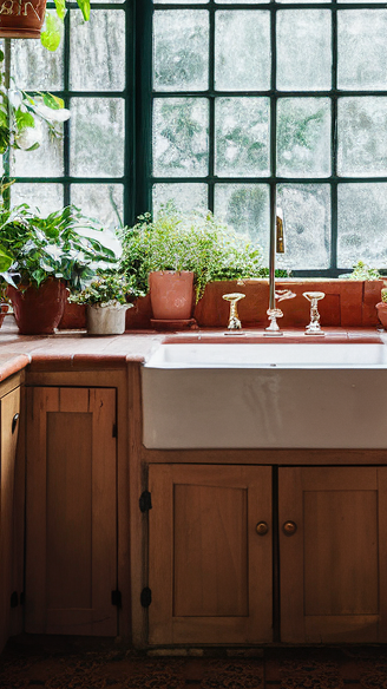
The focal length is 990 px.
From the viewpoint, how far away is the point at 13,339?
3.29 m

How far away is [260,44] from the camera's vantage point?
11.7ft

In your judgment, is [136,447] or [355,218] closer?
[136,447]

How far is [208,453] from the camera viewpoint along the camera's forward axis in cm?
286

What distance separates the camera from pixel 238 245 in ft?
11.6

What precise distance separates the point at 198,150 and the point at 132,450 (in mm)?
1266

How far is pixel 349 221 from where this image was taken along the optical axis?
3628 millimetres

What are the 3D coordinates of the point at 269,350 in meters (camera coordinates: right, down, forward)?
(0.25, 0.02, 3.22)

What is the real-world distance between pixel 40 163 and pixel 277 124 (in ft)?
2.93

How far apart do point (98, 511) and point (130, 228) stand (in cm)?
110

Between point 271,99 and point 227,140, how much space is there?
0.23 meters

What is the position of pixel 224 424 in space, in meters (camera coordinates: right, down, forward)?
(0.09, 0.22, 2.82)

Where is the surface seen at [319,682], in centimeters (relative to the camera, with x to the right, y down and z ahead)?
(34, 90, 277)

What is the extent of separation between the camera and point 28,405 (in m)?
2.95

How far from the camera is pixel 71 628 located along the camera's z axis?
2.99 m

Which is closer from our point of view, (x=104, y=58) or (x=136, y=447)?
(x=136, y=447)

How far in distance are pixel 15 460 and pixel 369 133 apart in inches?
68.0

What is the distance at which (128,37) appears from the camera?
11.8ft

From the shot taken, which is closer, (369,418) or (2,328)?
(369,418)

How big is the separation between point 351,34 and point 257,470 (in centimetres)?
170

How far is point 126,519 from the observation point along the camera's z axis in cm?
294
